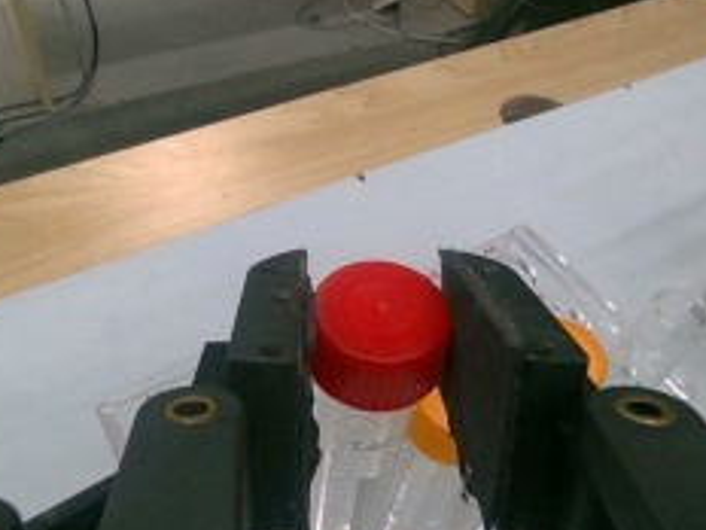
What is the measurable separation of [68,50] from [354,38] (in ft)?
2.466

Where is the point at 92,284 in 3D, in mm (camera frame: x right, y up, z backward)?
(-119, -9, -295)

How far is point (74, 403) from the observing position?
0.833 feet

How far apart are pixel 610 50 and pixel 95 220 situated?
1.279 ft

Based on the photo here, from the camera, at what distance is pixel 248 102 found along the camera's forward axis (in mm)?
1593

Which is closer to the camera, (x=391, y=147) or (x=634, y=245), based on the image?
(x=634, y=245)

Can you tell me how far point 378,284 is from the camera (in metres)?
0.107

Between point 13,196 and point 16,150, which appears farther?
point 16,150

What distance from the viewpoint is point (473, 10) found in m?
1.921

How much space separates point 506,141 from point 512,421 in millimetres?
329

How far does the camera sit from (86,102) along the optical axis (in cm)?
155.2

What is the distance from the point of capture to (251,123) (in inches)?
16.44

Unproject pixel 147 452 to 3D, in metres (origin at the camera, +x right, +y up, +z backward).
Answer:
(-0.021, -0.019, -0.065)

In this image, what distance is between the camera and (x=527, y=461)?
0.081 metres

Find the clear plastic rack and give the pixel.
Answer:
(537, 260)

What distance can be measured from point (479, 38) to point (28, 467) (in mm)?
1565

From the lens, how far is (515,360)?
79 millimetres

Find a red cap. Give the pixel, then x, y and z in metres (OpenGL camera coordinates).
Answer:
[381,333], at (0.004, -0.010, -0.097)

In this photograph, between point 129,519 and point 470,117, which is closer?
point 129,519
